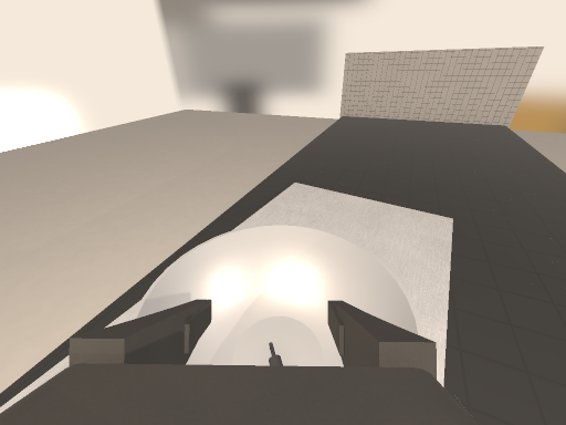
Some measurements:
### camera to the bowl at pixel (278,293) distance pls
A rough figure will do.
26 cm

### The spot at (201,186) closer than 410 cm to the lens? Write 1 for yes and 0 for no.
1

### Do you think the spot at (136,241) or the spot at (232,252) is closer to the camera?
the spot at (232,252)

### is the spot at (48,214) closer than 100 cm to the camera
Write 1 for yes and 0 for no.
0

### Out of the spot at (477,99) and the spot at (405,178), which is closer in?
the spot at (405,178)

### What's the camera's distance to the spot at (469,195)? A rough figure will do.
46 cm

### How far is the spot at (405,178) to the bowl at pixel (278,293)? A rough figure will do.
41 cm

